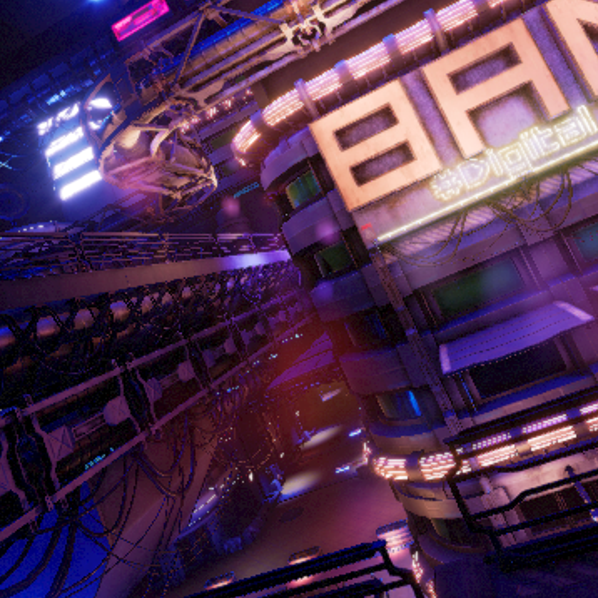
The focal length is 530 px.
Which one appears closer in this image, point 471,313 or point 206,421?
point 471,313

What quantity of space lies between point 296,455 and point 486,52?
50.7 m

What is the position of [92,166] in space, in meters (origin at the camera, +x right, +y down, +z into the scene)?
(-21.52, -13.96, 53.15)

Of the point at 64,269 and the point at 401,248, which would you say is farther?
the point at 64,269

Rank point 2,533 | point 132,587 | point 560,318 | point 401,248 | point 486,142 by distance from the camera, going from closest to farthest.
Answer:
point 2,533 < point 560,318 < point 486,142 < point 401,248 < point 132,587

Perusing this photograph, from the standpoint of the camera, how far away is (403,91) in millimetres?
16885

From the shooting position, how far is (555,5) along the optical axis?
15.6 meters

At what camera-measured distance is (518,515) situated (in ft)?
65.8

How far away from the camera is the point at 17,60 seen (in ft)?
203

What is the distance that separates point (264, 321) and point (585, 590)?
28.5 metres

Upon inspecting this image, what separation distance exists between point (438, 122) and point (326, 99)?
4.17 meters

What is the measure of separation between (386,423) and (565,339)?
7295 mm

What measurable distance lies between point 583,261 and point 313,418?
195 ft

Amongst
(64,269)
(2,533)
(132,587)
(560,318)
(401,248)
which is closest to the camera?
(2,533)

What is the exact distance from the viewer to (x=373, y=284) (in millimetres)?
19411

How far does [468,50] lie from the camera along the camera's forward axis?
16.3 meters

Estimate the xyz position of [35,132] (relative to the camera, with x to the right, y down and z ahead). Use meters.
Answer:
(-28.85, -18.29, 55.03)

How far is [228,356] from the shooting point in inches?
1066

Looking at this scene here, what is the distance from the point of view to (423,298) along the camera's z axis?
19.4 metres

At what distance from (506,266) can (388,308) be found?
437 centimetres

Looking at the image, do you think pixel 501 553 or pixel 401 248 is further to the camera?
pixel 401 248

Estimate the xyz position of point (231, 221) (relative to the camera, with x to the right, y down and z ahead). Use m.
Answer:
(-5.99, -7.04, 46.19)

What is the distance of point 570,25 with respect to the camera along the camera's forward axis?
15.6m
